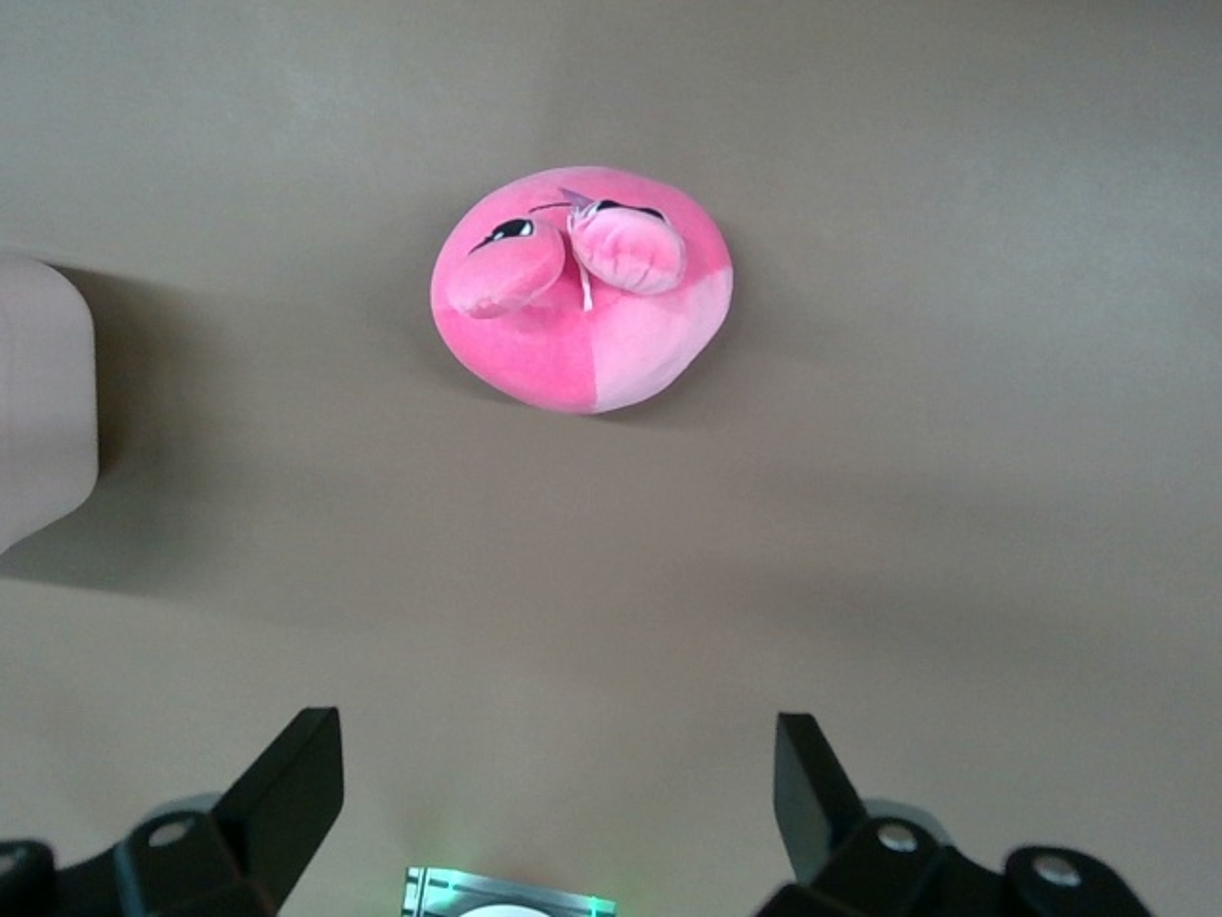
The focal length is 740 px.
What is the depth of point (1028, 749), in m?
0.62
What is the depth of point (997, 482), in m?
0.56
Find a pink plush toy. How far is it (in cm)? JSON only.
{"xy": [583, 281], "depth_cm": 37.5}
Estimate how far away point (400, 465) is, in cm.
57.3
